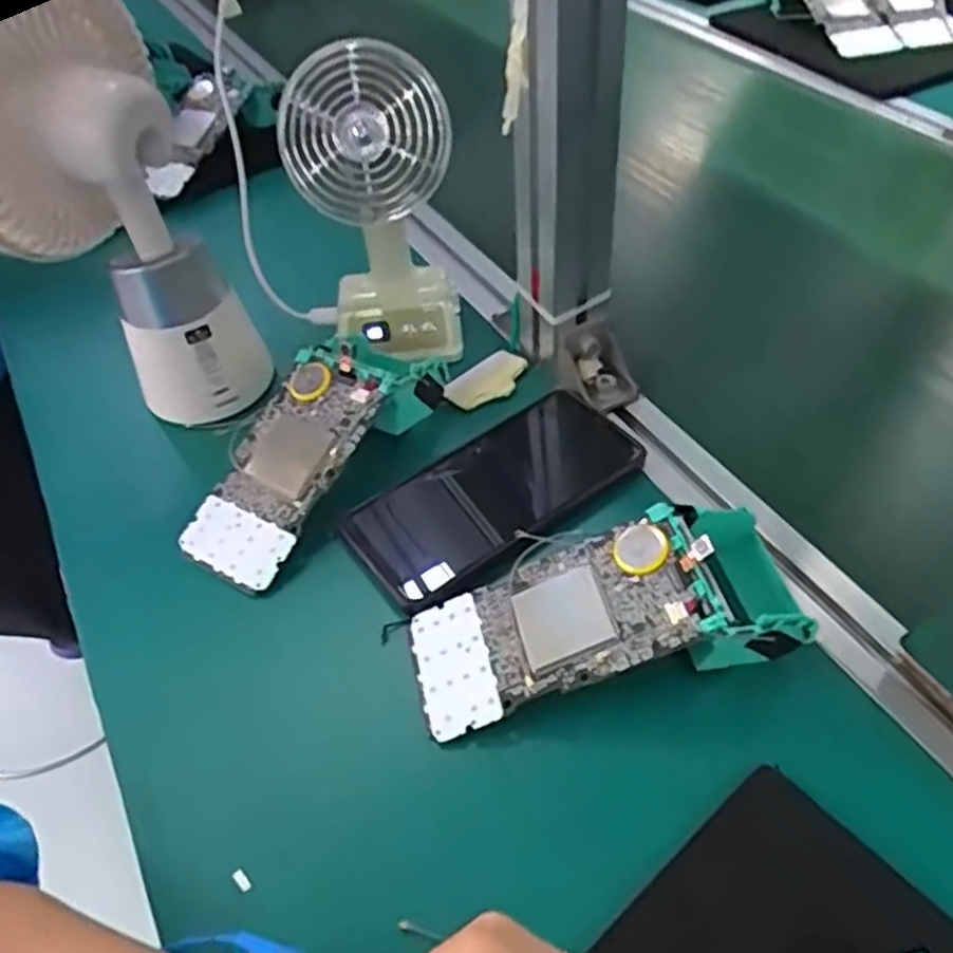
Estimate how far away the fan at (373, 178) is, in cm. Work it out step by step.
Opposite edges: (367, 38), (384, 355)
Real size ≈ 18.9 cm
Size in the image = sqrt((384 - 367)^2 + (355 - 38)^2) = 317 px
Focal length ≈ 810 px
Distance = focal length * real size / size in the image = 810 * 18.9 / 317 = 48.3 cm
